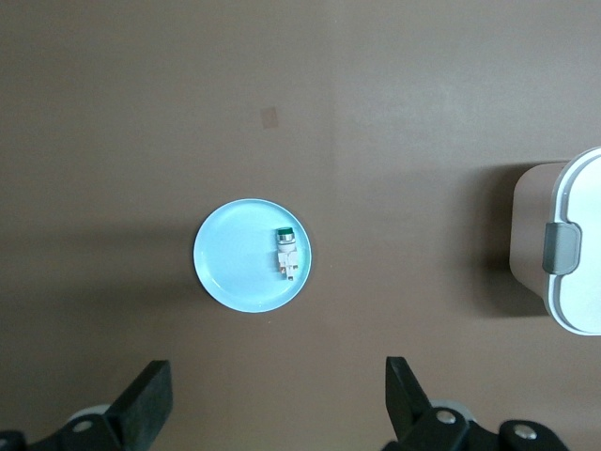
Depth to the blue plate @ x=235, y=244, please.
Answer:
Roughly 57.8 cm
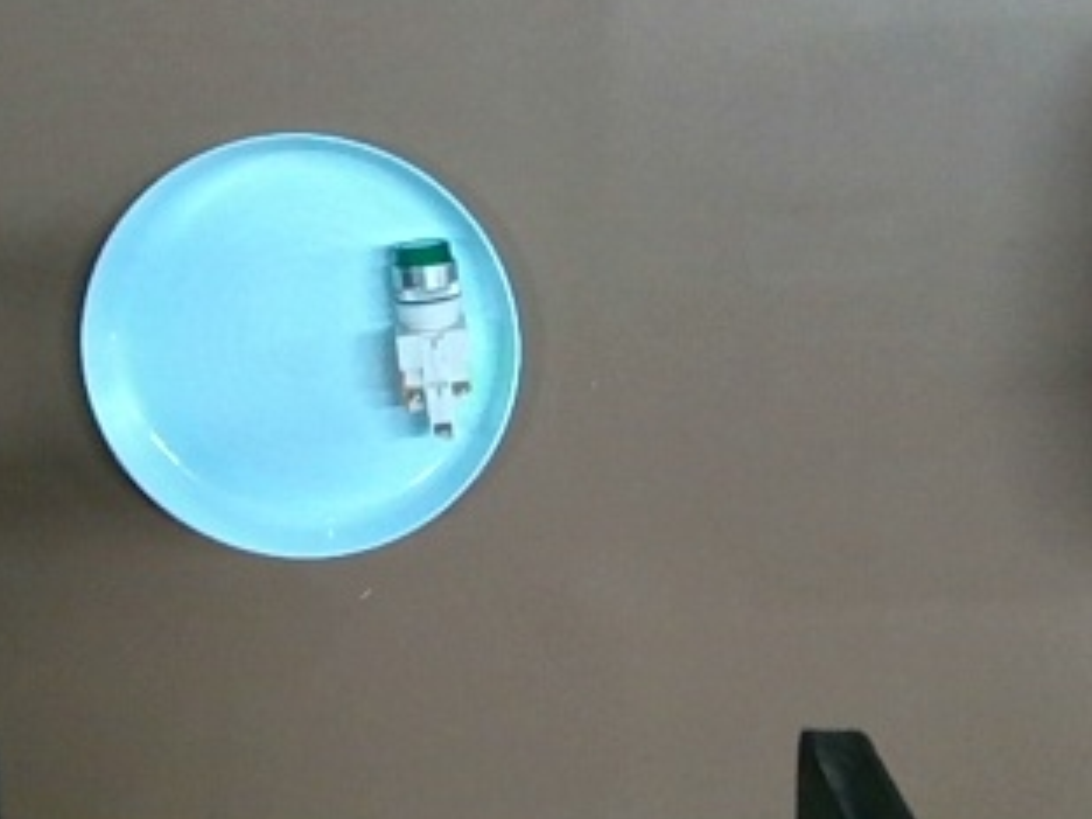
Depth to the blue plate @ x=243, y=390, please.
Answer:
Roughly 58.4 cm
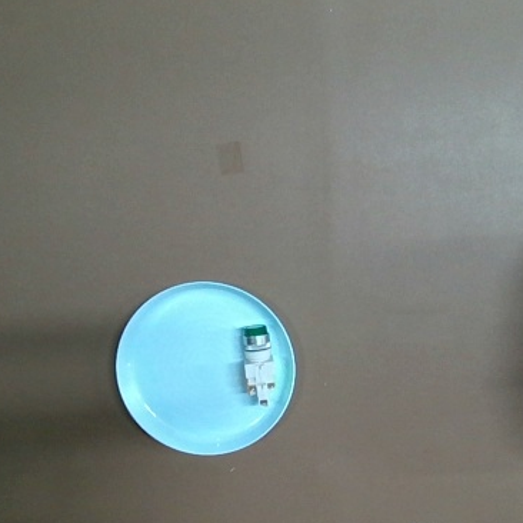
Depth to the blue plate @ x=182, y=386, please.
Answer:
Roughly 58.4 cm
